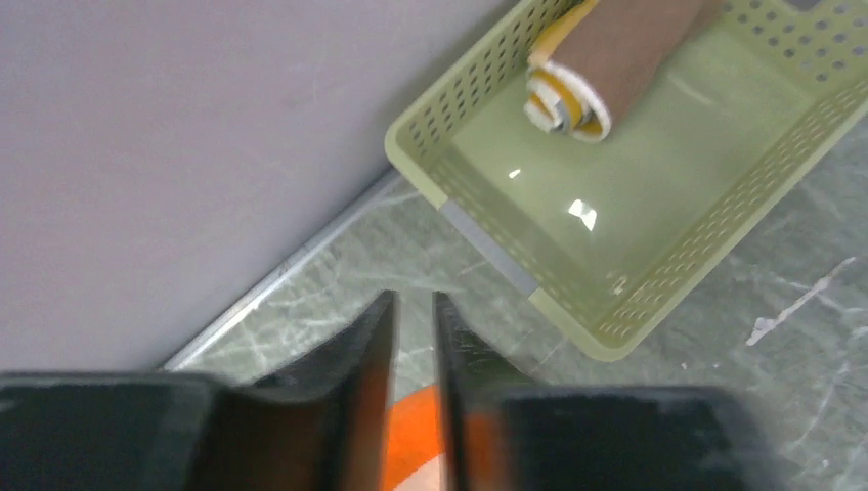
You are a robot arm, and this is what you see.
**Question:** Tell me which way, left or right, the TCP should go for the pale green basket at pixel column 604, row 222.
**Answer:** right

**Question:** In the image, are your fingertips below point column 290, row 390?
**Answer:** no

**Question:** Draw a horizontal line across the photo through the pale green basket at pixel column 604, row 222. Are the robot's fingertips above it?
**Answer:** no

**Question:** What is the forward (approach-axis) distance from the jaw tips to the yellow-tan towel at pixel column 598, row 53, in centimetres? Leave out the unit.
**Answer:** 21.0

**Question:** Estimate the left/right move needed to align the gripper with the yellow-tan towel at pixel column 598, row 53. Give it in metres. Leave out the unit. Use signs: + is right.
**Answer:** +0.116

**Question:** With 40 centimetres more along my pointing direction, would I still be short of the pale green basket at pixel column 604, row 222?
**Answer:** no

